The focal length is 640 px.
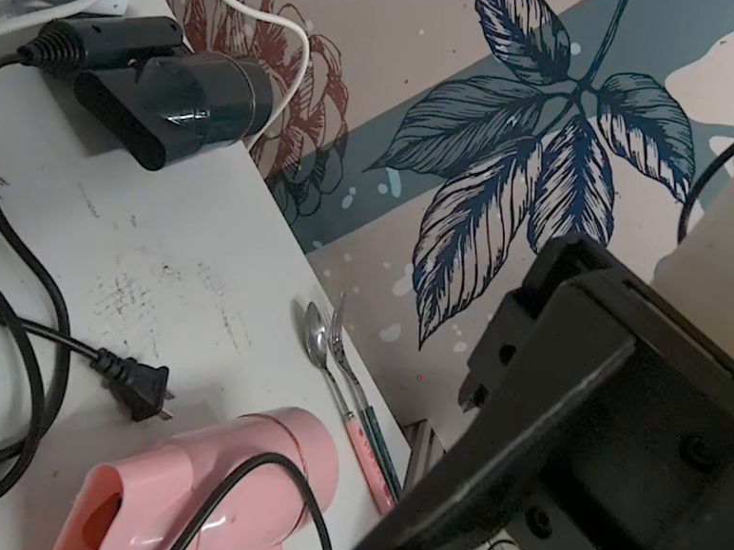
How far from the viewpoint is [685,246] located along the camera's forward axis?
14.7 cm

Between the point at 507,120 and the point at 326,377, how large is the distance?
0.272m

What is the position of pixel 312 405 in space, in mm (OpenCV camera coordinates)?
(-41, 95, 529)

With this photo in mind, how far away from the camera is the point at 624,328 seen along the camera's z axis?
0.139 meters

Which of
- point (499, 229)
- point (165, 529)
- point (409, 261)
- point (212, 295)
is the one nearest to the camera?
point (165, 529)

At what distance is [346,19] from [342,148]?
0.116 m

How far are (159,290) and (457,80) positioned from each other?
0.322 m

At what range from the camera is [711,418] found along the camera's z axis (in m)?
0.130

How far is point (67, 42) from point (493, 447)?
0.366 metres

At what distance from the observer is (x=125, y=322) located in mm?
382

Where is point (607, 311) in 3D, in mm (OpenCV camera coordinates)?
(56, 7, 143)

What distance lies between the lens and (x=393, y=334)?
0.700m

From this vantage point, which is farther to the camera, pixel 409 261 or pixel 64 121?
pixel 409 261

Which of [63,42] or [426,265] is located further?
[426,265]

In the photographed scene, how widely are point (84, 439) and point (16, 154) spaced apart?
0.146m

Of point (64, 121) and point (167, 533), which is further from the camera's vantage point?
point (64, 121)

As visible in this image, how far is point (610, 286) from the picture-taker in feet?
0.495

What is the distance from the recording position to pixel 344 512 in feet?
1.663

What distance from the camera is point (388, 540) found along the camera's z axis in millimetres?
109

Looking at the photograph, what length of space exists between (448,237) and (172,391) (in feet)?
1.112

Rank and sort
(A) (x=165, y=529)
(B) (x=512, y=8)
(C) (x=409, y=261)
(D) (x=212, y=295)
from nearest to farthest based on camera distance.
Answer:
1. (A) (x=165, y=529)
2. (D) (x=212, y=295)
3. (B) (x=512, y=8)
4. (C) (x=409, y=261)

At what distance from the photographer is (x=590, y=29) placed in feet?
1.734

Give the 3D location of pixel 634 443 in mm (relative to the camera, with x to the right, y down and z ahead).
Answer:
(62, 36, 146)
